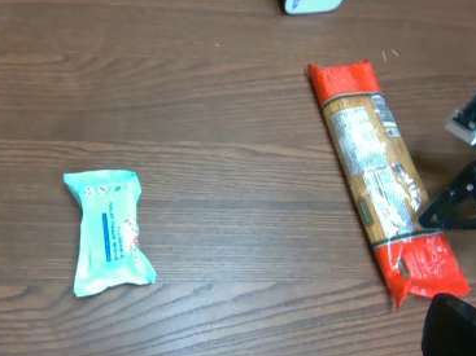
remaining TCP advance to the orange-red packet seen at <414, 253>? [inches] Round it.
11 inches

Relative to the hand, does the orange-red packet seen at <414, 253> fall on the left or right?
right

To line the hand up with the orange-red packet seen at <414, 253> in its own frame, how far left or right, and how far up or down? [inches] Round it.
right by 9 inches; down by 8 inches

